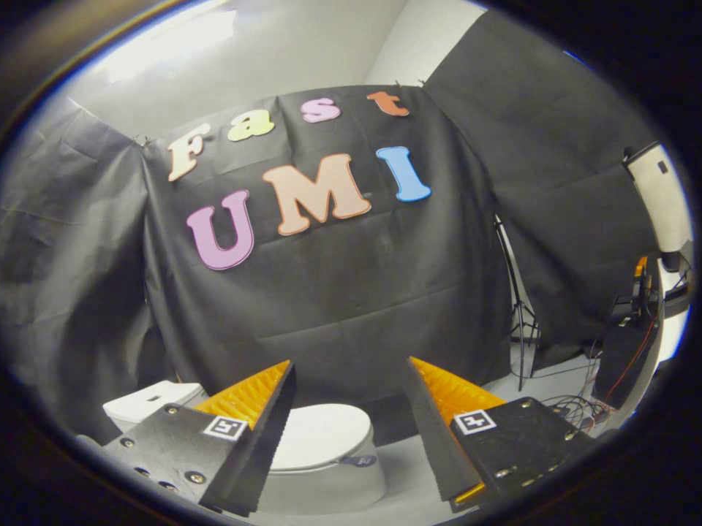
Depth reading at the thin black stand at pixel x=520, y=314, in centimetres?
79.9 cm
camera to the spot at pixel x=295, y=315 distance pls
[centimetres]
76.5 cm
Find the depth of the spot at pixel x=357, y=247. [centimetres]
82.2 cm
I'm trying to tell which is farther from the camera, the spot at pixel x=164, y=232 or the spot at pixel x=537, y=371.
the spot at pixel x=164, y=232
